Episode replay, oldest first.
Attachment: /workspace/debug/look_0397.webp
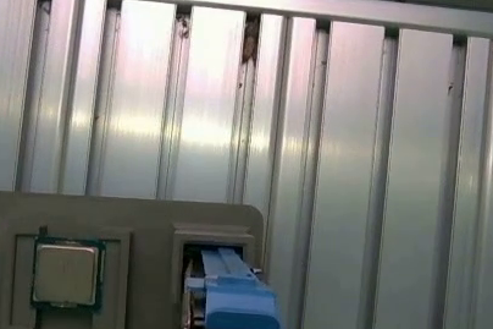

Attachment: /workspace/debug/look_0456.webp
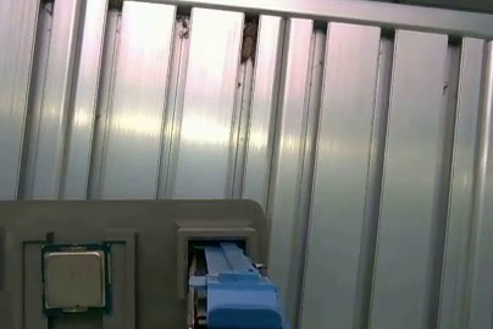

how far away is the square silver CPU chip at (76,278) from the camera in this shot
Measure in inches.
Close to 10 inches.
